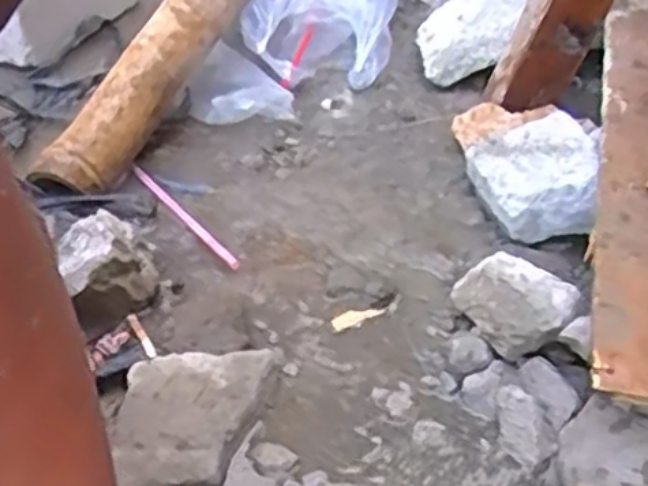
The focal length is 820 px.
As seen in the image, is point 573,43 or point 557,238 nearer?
point 557,238

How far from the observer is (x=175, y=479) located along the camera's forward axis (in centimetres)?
49.1

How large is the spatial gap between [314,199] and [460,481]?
31.2 centimetres

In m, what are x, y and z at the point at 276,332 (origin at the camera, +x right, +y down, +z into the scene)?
(-0.035, 0.065, 0.604)

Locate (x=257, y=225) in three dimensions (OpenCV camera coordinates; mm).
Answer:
(-57, -15, 714)

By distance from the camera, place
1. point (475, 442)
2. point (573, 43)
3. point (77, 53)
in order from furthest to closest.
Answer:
point (77, 53) → point (573, 43) → point (475, 442)

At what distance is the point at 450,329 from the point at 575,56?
37.1 centimetres

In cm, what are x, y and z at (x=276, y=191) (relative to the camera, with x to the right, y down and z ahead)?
(-4.3, -4.7, 75.9)

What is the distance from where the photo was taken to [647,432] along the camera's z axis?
0.481 meters

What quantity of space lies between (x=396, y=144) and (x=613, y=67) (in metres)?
0.214

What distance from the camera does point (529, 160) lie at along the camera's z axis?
683mm

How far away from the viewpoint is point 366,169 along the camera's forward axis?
30.60 inches

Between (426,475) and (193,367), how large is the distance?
0.168 meters

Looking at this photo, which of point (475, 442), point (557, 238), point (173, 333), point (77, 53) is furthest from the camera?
point (77, 53)

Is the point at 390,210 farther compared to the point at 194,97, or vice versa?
the point at 194,97

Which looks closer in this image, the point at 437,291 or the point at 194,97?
the point at 437,291

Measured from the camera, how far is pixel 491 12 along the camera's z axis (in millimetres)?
895

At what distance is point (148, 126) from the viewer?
79.9cm

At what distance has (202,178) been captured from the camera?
783mm

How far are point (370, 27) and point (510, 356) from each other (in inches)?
17.07

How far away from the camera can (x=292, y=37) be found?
895mm

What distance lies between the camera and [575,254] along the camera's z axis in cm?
67.2

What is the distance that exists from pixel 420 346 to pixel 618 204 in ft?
0.572
